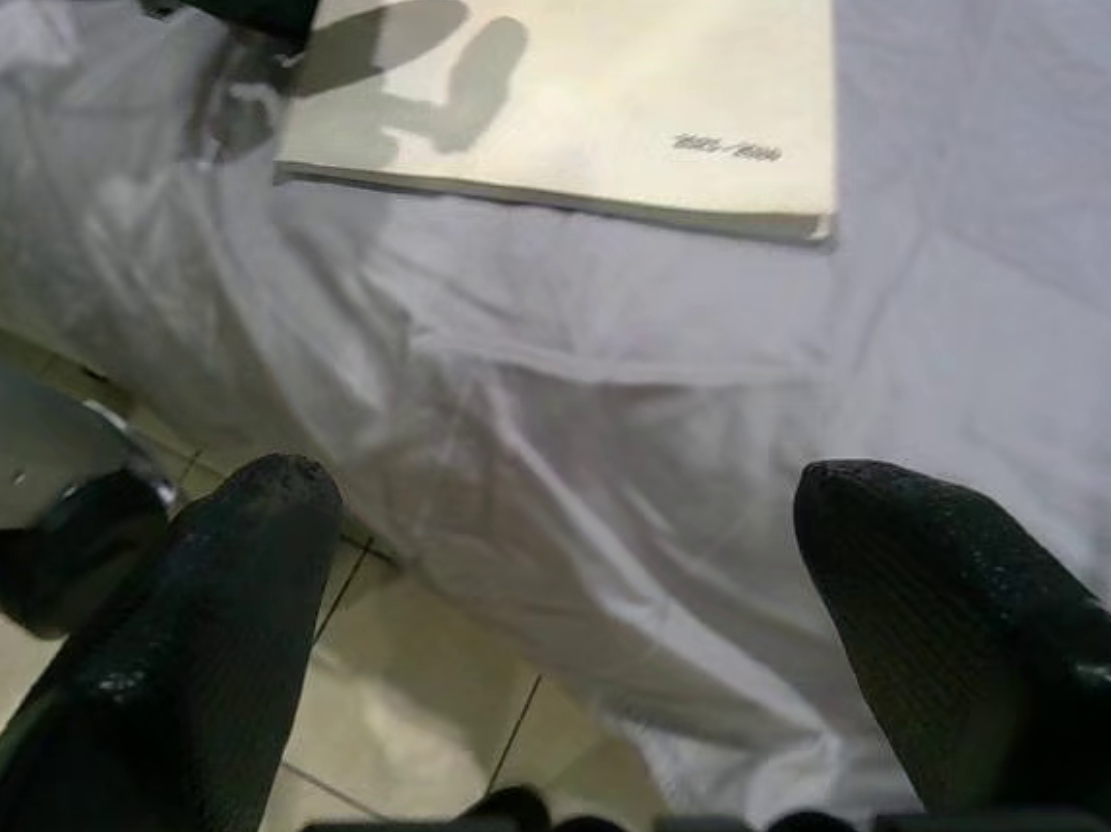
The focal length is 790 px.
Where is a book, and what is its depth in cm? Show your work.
Location: (657, 101)
Opposite edges: (289, 108), (833, 108)
Apparent span = 833 − 289 = 544 px
True span ≈ 20.0 cm
Depth = focal length × true span / apparent span = 790 × 20.0 / 544 = 29.0 cm
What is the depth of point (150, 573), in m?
0.069
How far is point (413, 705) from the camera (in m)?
0.670
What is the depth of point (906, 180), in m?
0.275
